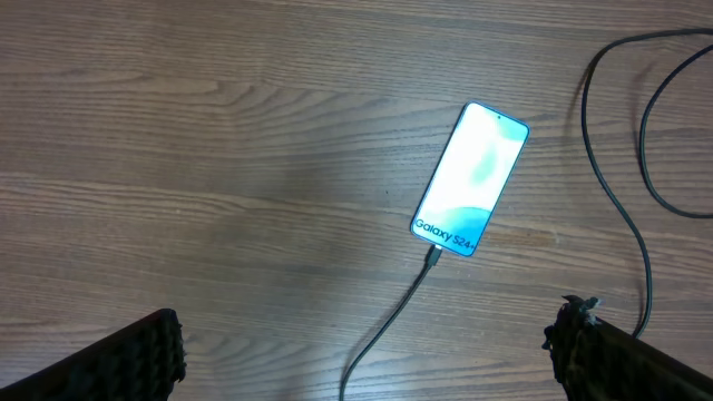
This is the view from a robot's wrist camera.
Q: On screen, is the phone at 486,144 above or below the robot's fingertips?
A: Above.
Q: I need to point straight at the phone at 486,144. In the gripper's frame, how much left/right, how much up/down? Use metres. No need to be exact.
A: Right by 0.14m, down by 0.04m.
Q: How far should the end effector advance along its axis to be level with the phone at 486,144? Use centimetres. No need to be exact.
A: 31cm.
